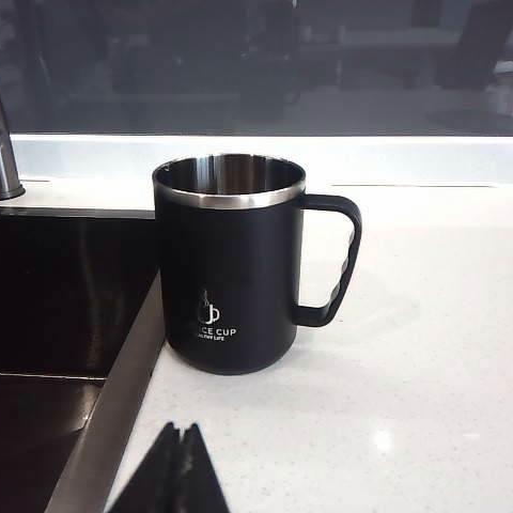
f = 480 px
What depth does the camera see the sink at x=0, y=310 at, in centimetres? 54.0 centimetres
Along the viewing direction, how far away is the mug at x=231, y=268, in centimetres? 24.2 centimetres
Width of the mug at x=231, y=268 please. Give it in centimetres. 10.5 centimetres
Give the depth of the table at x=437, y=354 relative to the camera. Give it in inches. 11.6 inches
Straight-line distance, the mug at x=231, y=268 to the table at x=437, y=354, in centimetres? 14.6 centimetres
